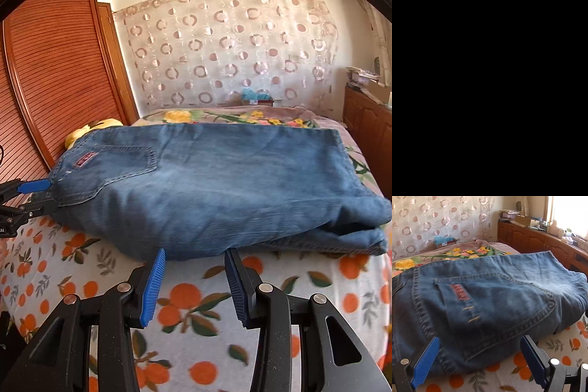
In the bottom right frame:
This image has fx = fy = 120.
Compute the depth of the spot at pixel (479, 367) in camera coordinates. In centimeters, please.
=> About 12.0 cm from the camera.
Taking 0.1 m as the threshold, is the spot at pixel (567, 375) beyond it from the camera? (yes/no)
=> No
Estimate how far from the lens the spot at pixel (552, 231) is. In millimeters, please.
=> About 1338 mm.
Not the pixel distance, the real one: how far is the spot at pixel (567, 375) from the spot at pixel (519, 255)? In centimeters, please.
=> Around 31.4 cm.
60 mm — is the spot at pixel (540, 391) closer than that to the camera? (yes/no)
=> No
